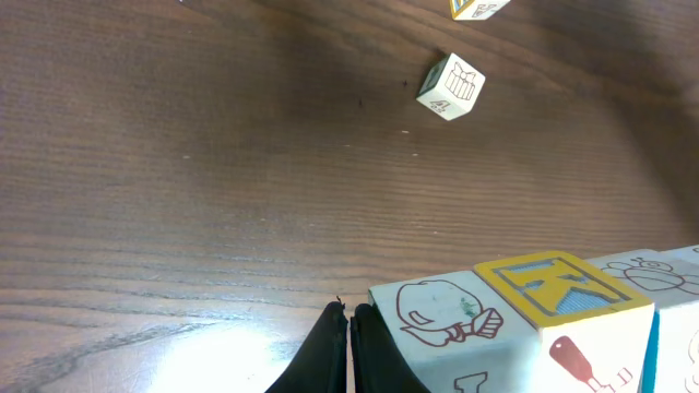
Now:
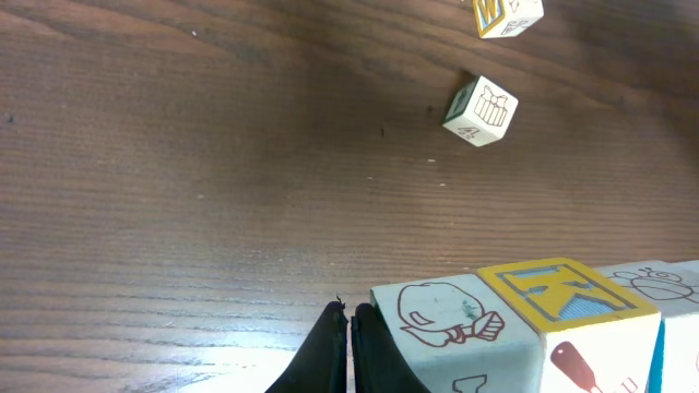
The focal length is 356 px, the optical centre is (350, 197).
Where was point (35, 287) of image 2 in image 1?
[22, 239]
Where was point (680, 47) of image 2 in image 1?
[631, 39]
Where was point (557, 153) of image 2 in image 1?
[520, 130]
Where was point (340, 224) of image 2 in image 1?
[319, 187]
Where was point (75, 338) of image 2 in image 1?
[63, 289]
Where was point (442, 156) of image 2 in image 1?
[415, 128]
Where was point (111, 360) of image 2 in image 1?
[99, 310]
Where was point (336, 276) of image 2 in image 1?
[315, 236]
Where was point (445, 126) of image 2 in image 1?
[418, 99]
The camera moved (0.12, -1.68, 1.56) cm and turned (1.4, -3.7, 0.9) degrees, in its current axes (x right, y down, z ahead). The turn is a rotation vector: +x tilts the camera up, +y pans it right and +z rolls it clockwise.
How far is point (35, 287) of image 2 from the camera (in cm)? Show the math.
In image 1: (22, 239)
Lens distortion: small
Corrected for the turn = (22, 239) rotated by (-1.4, 3.7, -0.9) degrees = (62, 250)
Disparity in y = 250 - 287 = -37 px
Pixels from centre = 250 - 197 = 53 px
Depth = (focal length * move down - pixels from centre * move ahead) / disparity = (356 * (-1.68) - 53 * 1.56) / (-37) = (-598.08 - 82.68) / (-37) = -680.76 / (-37) = 18.4 cm
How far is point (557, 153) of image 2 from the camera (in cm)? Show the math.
In image 1: (520, 130)
Lens distortion: small
Corrected for the turn = (520, 130) rotated by (-1.4, 3.7, -0.9) degrees = (547, 134)
Disparity in y = 134 - 153 = -19 px
Pixels from centre = 134 - 197 = -63 px
Depth = (focal length * move down - pixels from centre * move ahead) / disparity = (356 * (-1.68) - (-63) * 1.56) / (-19) = (-598.08 - (-98.28)) / (-19) = -499.8 / (-19) = 26.3 cm
